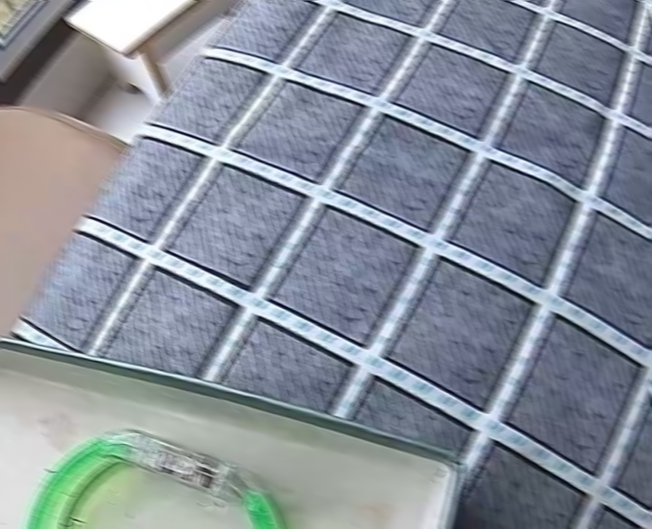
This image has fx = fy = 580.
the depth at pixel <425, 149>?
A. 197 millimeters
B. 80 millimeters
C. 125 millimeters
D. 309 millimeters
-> A.
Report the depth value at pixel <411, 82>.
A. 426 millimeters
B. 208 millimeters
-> B.
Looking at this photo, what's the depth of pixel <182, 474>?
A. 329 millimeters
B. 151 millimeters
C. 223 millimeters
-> B.
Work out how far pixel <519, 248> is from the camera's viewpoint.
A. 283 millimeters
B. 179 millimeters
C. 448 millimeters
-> B.
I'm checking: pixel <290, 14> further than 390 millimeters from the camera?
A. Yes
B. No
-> B.
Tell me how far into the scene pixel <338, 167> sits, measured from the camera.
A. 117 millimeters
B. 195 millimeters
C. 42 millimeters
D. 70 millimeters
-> B.
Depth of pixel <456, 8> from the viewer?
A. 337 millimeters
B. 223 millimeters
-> B.
